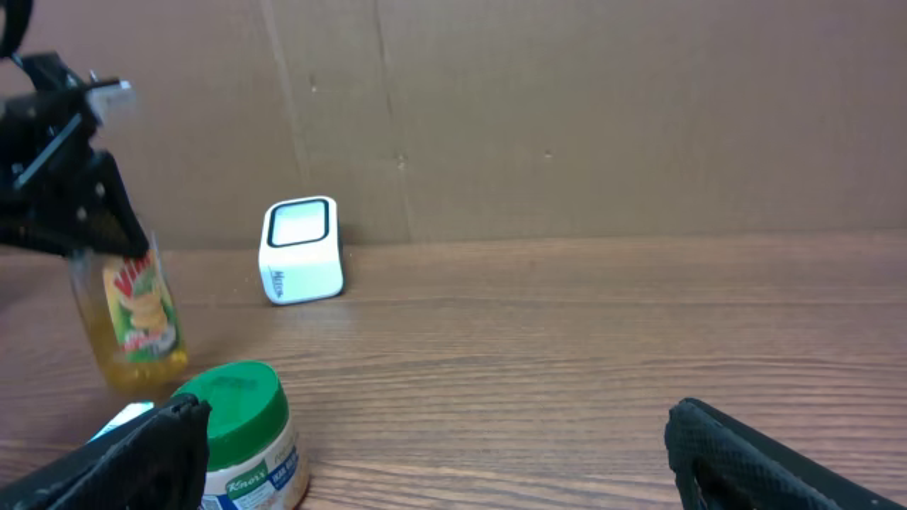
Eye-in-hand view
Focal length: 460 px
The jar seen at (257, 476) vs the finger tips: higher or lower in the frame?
lower

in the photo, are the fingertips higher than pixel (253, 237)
no

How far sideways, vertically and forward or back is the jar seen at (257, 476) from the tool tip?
110 mm to the left, then 152 mm down, then 110 mm forward

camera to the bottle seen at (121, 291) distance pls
325 mm

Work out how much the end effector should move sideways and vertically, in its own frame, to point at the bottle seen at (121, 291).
236 mm to the left, then 89 mm down

